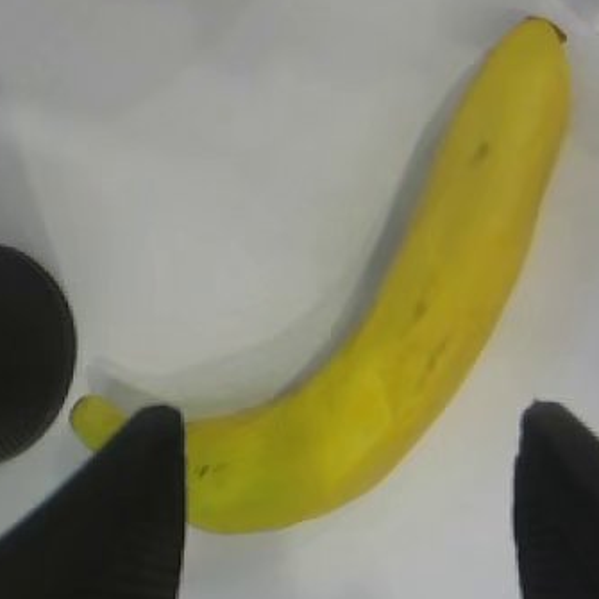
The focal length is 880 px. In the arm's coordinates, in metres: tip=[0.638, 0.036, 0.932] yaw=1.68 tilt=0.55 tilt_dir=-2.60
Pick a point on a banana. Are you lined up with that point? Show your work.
Banana: at (447, 301)
Where the gripper would land: (469, 403)
Offset right in the image ≈ -0.002 m
Offset up in the image ≈ 0.029 m
Image right, in the arm's axes = (cos(yaw), sin(yaw)) = (cos(1.68), sin(1.68)) = (-0.109, 0.994)
Image up, in the arm's axes = (-sin(yaw), cos(yaw)) = (-0.994, -0.109)
Move = offset right × image right + offset up × image up = -0.002 × (-0.109, 0.994) + 0.029 × (-0.994, -0.109) = (-0.029, -0.005) m
New position = tip + move = (0.638, 0.036) + (-0.029, -0.005) = (0.609, 0.031) m
Distance to move = √((-0.029)² + (-0.005)²) = 0.029 m
Lined up (within 0.02 m)? 0.029 ≥ 0.02, so no
